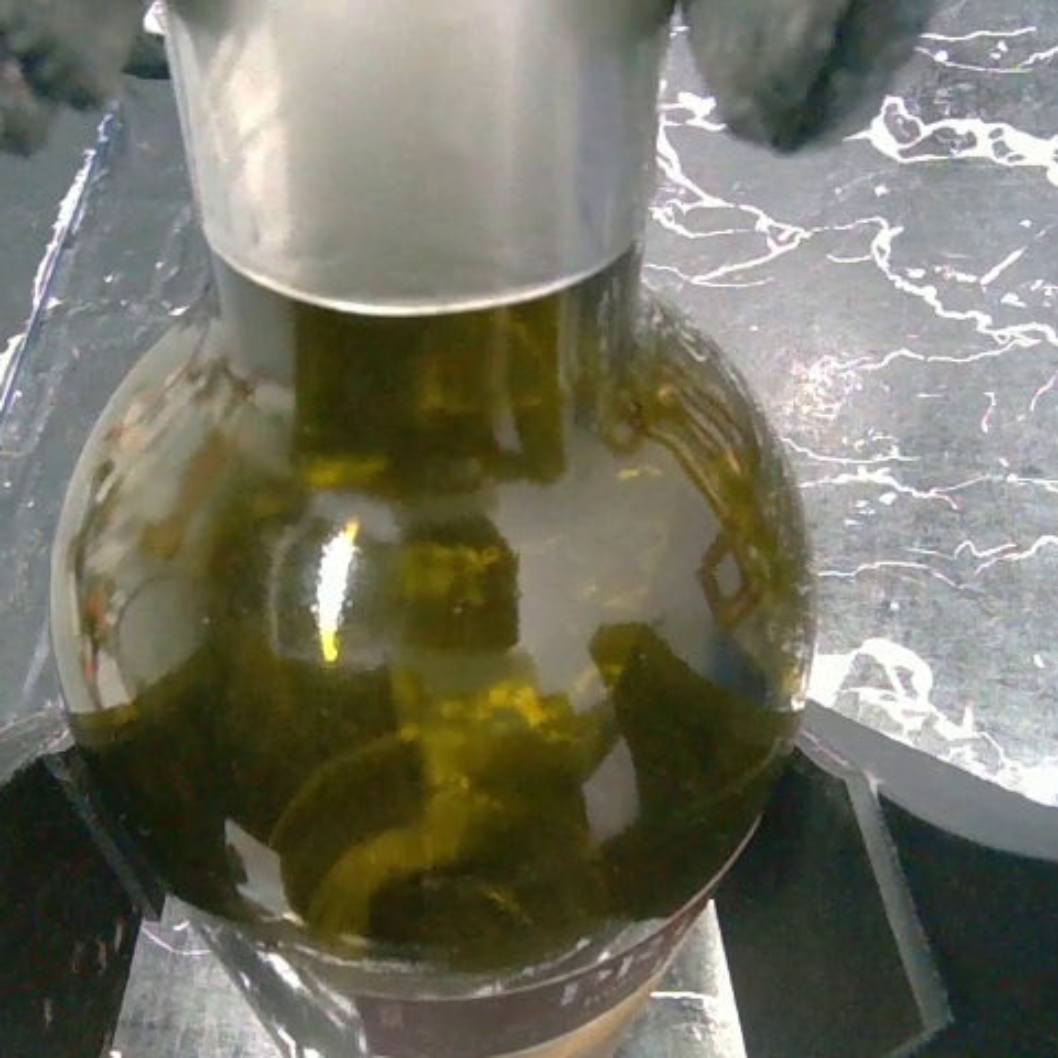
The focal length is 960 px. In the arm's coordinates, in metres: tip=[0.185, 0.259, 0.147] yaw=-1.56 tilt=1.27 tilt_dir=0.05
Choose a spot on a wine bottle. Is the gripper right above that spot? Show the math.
Wine bottle: at (430, 571)
Where the gripper would land: (443, 660)
Offset right in the picture ≈ 0.010 m
Offset up in the picture ≈ -0.013 m, after correcting for the viewing angle (in raw pixels, the point is above the landing spot)
Picture right, in the arm's axes = (cos(yaw), sin(yaw)) = (cos(-1.56), sin(-1.56)) = (0.011, -1.000)
Picture up, in the arm's axes = (-sin(yaw), cos(yaw)) = (1.000, 0.011)
Move = offset right × picture right + offset up × picture up = 0.010 × (0.011, -1.000) + (-0.013) × (1.000, 0.011) = (-0.013, -0.010) m
New position = tip + move = (0.185, 0.259) + (-0.013, -0.010) = (0.172, 0.249) m
Distance to move = √((-0.013)² + (-0.010)²) = 0.016 m
Lined up (within 0.02 m)? 0.016 < 0.02, so yes
